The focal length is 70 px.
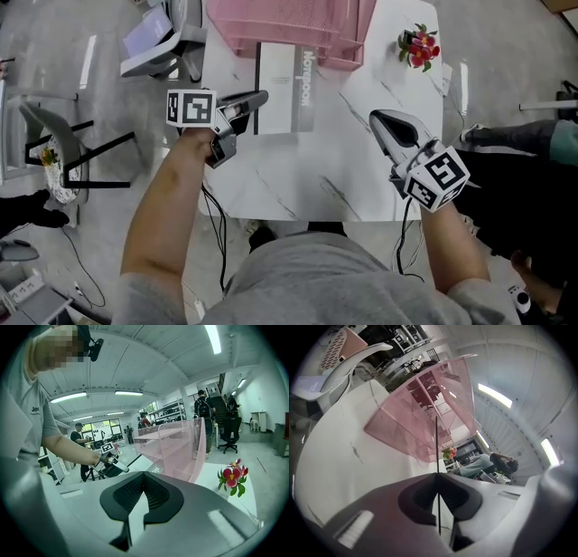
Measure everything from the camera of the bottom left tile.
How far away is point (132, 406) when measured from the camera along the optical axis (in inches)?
186.60

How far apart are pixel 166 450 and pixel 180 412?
9.086 ft

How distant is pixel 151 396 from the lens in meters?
3.458

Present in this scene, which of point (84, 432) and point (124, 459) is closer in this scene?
point (124, 459)

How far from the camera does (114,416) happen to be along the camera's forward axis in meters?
4.816

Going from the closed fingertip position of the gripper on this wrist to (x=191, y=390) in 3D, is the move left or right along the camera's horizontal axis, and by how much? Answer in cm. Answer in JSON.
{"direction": "right", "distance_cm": 524.6}

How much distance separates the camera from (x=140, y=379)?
6.971 feet

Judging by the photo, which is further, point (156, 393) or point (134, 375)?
point (156, 393)

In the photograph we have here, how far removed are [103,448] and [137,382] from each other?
9.645ft

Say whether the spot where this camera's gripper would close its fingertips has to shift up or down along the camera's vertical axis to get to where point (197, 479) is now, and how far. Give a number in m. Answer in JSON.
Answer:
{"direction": "down", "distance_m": 0.154}

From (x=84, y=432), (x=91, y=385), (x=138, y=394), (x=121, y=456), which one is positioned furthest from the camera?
(x=84, y=432)

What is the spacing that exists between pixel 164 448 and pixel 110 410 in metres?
4.726

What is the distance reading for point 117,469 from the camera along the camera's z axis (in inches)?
10.93

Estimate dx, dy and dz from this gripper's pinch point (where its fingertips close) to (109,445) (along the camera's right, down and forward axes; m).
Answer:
(-0.176, -0.012, 0.227)

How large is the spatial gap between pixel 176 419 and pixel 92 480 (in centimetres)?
344.5

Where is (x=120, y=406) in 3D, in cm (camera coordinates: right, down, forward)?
(-163.3, -216.3, 423.6)

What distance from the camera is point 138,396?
353.5cm

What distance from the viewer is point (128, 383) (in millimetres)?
2259

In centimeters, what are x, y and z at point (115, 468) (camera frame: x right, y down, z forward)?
(-13.3, 13.9, 27.7)

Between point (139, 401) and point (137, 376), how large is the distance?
233.1 centimetres

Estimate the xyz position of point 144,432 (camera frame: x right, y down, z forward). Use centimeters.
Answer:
(-0.1, -3.3, 46.0)

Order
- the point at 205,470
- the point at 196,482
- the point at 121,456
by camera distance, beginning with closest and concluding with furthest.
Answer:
1. the point at 196,482
2. the point at 205,470
3. the point at 121,456

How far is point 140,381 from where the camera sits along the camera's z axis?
220.2 cm

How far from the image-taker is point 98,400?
2.713m

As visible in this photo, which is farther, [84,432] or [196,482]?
[84,432]

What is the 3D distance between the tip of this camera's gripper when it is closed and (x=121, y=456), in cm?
329.1

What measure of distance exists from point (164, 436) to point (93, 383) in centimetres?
282.5
